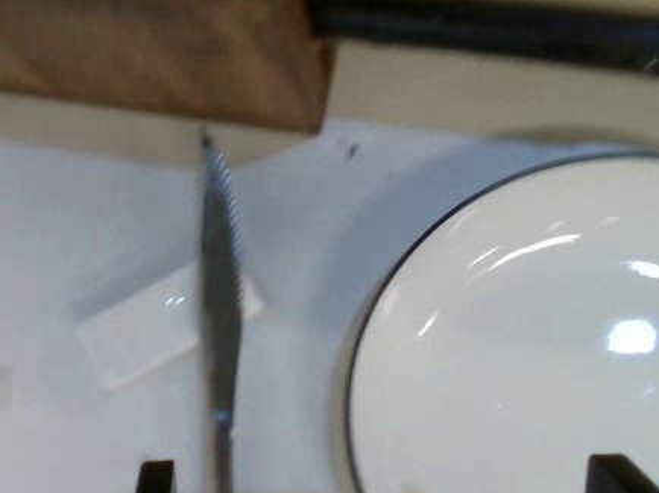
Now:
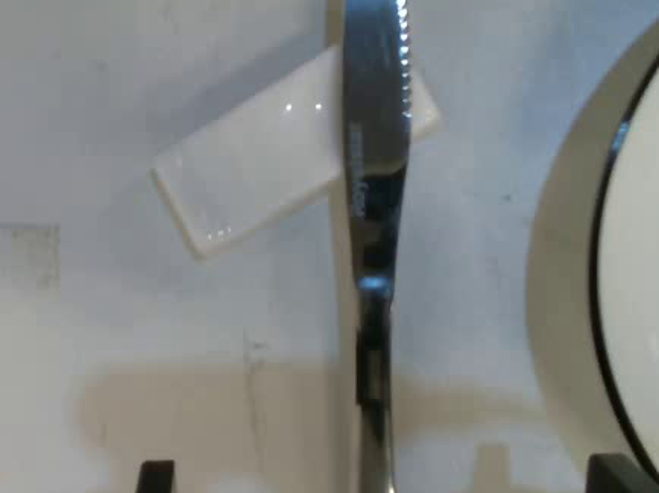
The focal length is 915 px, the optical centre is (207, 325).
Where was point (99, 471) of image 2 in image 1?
out of view
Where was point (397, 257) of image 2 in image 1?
[235, 400]
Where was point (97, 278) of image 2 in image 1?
[36, 406]
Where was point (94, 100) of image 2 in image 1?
[41, 284]
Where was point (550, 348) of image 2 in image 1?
[337, 465]
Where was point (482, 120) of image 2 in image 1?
[294, 310]
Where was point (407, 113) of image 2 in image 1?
[242, 304]
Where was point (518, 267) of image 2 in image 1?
[317, 409]
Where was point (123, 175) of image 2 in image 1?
[58, 335]
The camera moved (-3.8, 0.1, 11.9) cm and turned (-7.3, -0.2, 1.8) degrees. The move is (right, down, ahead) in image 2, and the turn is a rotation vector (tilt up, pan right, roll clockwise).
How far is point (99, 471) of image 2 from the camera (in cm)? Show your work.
Match in image 1: out of view, so can't triangulate
Depth ≈ 27.8 cm
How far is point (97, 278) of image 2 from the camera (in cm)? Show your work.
Match in image 1: (36, 406)
Lens distortion: small
Corrected for the turn = (36, 406) rotated by (7.3, 0.2, -1.8) degrees = (41, 294)
Shift in x = 41 - 97 = -56 px
Pixels from centre = 41 - 207 = -166 px
Depth = (focal length * move right - pixels from centre * move ahead) / shift = (915 * (-3.8) - (-166) * 11.9) / (-56) = (-3477 - (-1975.4)) / (-56) = -1501.6 / (-56) = 26.8 cm
